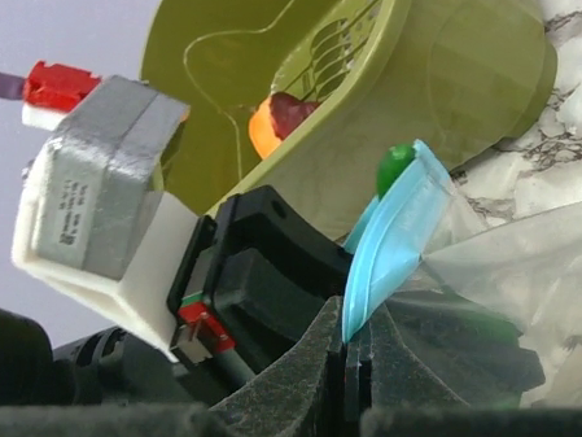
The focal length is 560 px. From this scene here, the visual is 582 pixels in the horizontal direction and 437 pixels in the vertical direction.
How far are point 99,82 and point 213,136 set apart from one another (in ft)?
1.498

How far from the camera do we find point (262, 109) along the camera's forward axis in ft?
1.958

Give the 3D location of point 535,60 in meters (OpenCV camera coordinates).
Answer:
(0.157, -0.102, 0.344)

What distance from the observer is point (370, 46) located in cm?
27.4

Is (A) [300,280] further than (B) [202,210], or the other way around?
(B) [202,210]

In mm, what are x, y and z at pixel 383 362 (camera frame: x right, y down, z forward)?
(16, 25, 95)

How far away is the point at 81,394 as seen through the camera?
0.208 metres

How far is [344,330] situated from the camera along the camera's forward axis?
0.119m

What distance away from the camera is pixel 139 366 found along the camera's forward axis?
20.3 centimetres

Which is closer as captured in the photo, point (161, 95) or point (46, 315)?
point (161, 95)

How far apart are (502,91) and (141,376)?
0.865 ft

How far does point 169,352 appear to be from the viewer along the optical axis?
16.7cm

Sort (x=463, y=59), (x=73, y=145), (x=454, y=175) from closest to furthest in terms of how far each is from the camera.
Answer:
(x=73, y=145) < (x=463, y=59) < (x=454, y=175)

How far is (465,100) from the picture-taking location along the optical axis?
32.9cm

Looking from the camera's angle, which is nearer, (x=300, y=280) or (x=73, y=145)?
(x=73, y=145)

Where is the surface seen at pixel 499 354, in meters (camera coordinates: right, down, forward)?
(0.076, 0.050, 0.194)

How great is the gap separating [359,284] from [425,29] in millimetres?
201

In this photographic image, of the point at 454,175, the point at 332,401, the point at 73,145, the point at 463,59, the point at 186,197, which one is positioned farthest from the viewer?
the point at 186,197

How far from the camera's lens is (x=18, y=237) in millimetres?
152

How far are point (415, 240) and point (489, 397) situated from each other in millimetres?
87

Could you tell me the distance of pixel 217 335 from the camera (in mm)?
170

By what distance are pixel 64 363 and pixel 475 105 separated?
259mm

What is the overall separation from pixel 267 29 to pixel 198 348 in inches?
20.12
